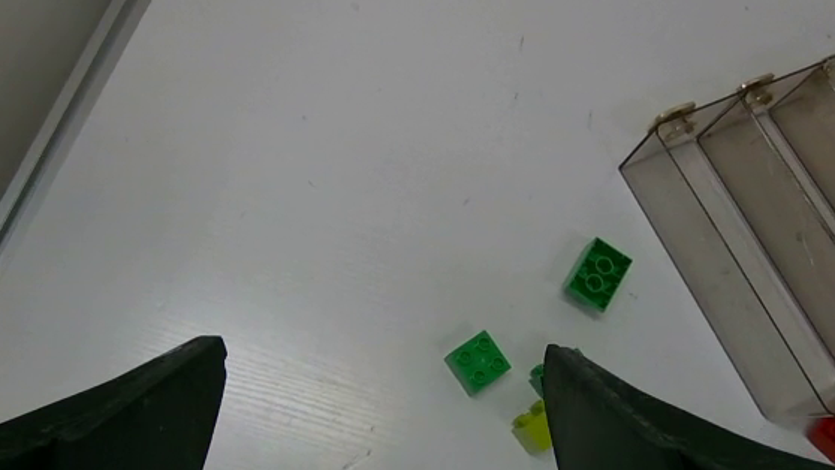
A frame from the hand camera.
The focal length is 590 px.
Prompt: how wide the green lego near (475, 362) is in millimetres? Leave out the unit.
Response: 33

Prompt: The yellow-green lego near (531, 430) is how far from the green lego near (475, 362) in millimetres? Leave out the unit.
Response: 56

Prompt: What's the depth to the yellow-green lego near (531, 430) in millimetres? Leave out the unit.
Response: 376

